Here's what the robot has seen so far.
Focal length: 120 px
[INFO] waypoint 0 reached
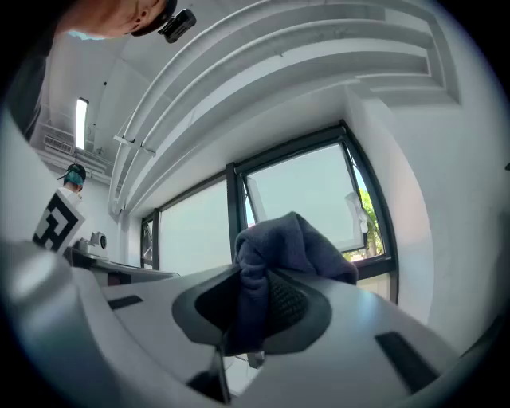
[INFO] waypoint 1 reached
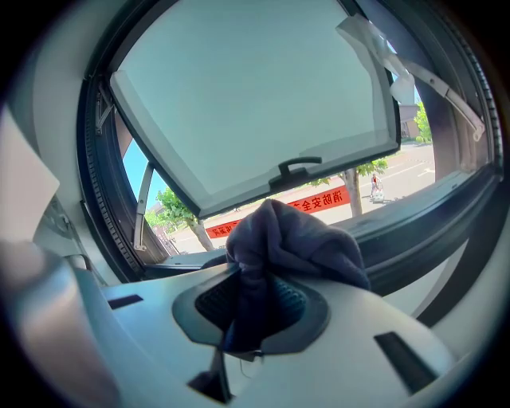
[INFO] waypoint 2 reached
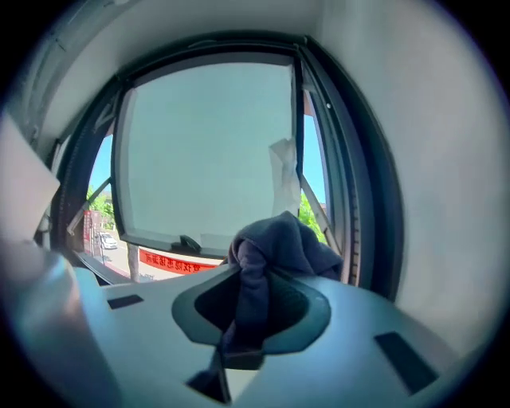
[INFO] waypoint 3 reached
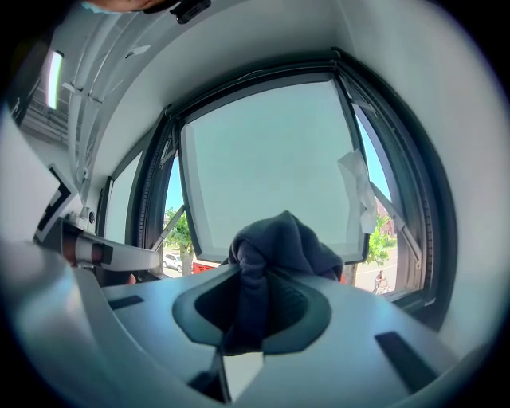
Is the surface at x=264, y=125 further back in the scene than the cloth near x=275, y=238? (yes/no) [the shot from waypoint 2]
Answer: Yes.
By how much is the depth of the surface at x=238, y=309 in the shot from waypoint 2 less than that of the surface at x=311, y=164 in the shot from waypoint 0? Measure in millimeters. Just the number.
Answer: 720
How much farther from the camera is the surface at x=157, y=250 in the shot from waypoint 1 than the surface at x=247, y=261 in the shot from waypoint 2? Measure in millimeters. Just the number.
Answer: 229
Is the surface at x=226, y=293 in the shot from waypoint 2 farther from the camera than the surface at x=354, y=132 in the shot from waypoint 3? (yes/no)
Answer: No.
